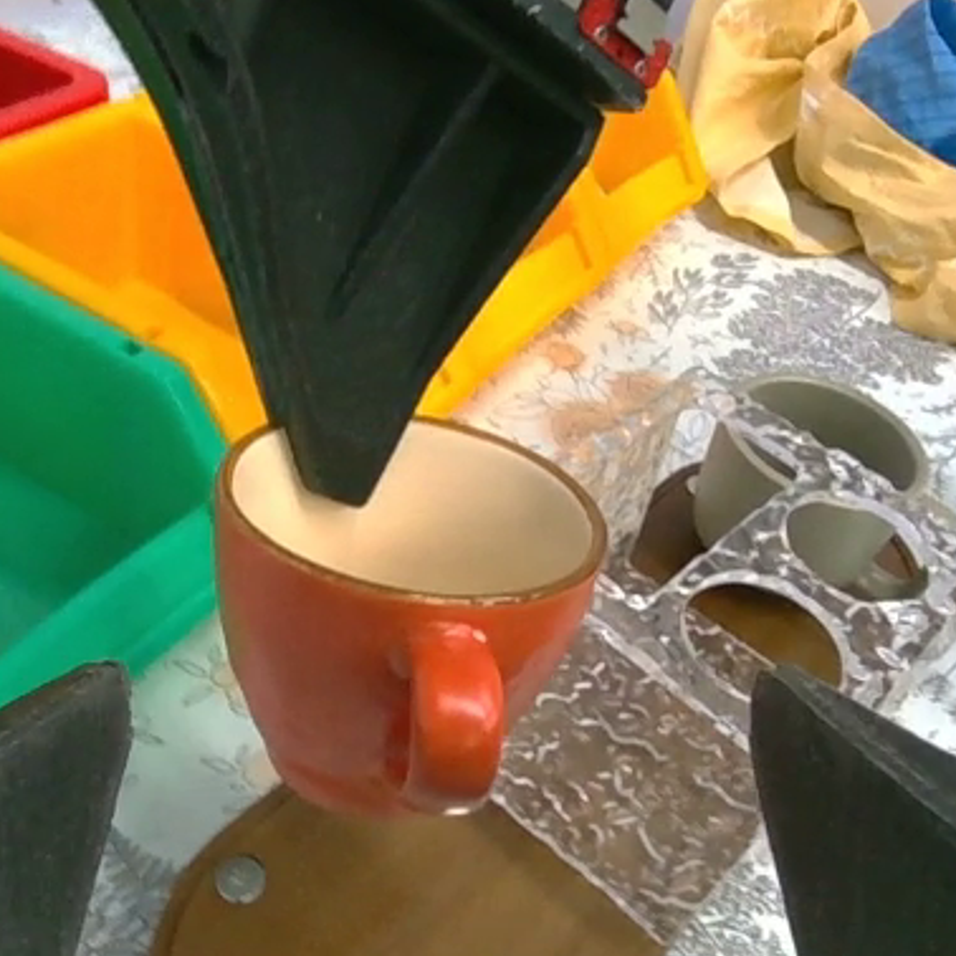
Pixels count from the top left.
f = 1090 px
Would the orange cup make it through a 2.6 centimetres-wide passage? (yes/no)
No
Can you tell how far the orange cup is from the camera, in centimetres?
15.2
